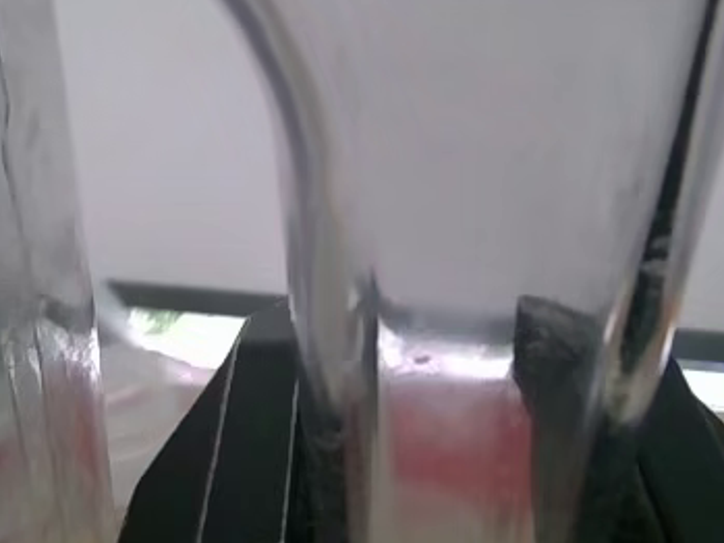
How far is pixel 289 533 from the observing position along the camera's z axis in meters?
0.060

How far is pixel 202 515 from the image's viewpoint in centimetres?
5.9

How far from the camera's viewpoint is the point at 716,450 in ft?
0.226

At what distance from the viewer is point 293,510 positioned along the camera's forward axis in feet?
0.200

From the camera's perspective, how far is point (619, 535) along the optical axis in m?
0.068
